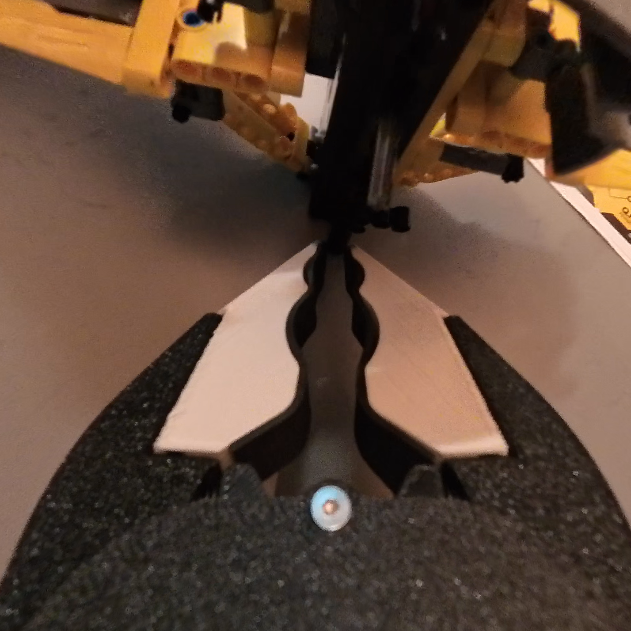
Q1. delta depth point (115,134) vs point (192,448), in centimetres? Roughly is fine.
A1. 8

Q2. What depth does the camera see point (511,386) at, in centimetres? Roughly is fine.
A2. 7

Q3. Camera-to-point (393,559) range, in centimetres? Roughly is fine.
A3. 5

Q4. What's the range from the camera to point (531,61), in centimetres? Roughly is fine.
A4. 7

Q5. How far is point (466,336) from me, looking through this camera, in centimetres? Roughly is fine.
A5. 9

